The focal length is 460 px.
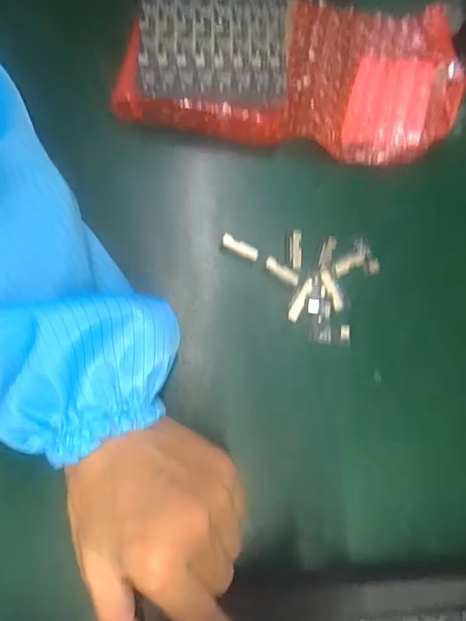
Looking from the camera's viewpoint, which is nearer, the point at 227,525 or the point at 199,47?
the point at 227,525

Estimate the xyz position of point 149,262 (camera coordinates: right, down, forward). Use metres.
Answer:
(-0.055, -0.031, 0.294)

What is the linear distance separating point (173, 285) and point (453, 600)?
0.752 ft

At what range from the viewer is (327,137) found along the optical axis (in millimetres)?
318

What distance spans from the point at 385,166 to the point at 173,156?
5.54 inches

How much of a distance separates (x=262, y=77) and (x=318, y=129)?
0.049 metres

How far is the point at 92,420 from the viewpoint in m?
0.219

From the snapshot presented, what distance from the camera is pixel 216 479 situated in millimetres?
219

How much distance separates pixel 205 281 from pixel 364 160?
13.4cm

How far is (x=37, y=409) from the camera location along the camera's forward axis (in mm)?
206

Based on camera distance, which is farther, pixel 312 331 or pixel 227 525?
pixel 312 331

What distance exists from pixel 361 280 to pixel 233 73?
0.156 meters

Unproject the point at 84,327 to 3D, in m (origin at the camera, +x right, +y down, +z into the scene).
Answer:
(-0.071, 0.008, 0.213)

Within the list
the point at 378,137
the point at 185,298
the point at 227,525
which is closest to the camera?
the point at 227,525

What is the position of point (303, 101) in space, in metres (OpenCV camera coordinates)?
(0.045, -0.137, 0.317)

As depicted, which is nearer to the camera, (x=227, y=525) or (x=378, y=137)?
(x=227, y=525)

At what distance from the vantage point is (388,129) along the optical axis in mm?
318

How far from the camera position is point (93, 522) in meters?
0.201

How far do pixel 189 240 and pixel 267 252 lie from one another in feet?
0.168

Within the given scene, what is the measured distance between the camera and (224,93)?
0.305 m

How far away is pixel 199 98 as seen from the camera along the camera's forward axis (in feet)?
0.982

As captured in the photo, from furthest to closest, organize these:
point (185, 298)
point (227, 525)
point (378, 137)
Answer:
point (378, 137)
point (185, 298)
point (227, 525)

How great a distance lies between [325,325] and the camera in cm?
29.3
